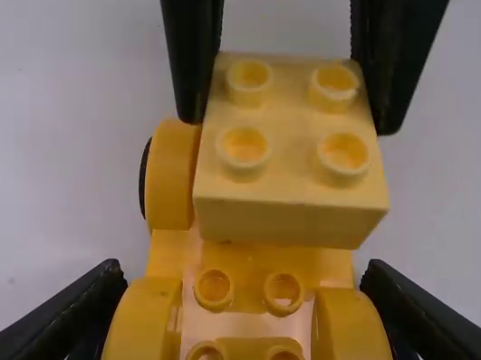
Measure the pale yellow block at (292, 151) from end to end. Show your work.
Physical size: about 4.1 cm
Edges: (287, 244), (299, 58)
Size in the image = sqrt((299 - 287)^2 + (244 - 58)^2) = 186 px
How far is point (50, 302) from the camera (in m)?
0.068
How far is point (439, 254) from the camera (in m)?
0.110
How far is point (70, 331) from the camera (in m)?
0.066
